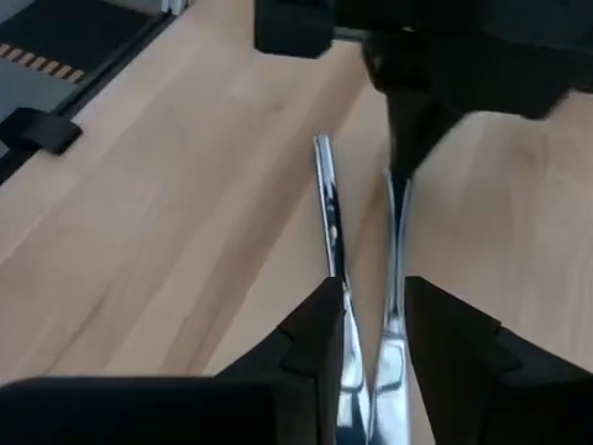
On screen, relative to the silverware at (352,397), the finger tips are higher.
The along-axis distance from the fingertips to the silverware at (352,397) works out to 0.055 metres.
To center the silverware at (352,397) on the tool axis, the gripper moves 0.002 metres left and 0.091 metres down.
